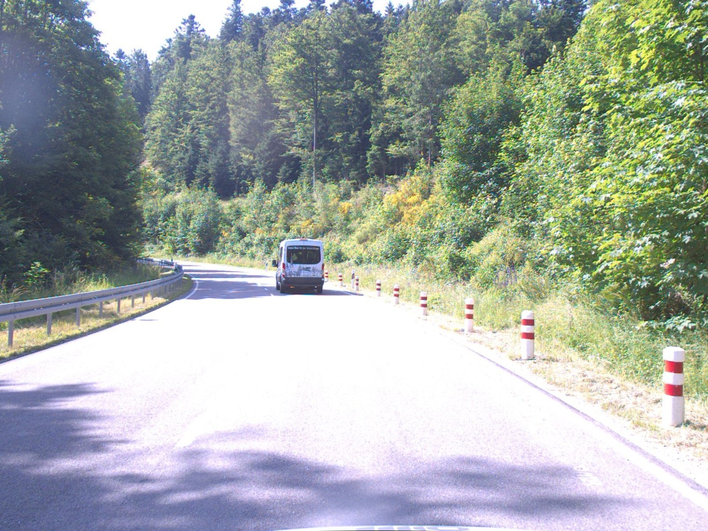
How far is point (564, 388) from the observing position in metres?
8.67

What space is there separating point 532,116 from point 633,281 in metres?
22.8

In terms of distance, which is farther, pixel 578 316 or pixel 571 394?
pixel 578 316

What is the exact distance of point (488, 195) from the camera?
37864mm

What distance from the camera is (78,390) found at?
8848mm

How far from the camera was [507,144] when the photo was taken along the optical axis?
36722 mm

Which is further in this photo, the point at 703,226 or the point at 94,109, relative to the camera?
the point at 94,109

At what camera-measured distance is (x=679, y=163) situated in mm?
9250

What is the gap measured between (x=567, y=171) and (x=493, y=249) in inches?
330

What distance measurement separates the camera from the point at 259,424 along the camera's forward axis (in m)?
6.85

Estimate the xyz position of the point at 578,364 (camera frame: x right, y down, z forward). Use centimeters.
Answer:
(330, 139, 1042)

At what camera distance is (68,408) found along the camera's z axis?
25.3ft

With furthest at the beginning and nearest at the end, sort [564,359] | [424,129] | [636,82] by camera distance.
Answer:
[424,129] → [636,82] → [564,359]

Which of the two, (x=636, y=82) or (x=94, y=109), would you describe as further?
(x=94, y=109)

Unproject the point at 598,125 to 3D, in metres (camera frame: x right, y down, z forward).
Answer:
(7.93, -4.32, 22.95)

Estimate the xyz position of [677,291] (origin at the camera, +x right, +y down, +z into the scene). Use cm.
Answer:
(529, 41, 1156)

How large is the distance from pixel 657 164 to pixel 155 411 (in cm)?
778

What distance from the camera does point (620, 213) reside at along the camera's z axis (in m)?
10.8

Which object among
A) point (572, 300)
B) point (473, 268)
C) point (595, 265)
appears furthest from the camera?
point (473, 268)

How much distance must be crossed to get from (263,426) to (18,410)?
281 centimetres

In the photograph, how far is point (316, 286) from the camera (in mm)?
32637

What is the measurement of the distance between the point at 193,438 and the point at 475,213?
29.1 metres

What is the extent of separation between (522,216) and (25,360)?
1882 cm
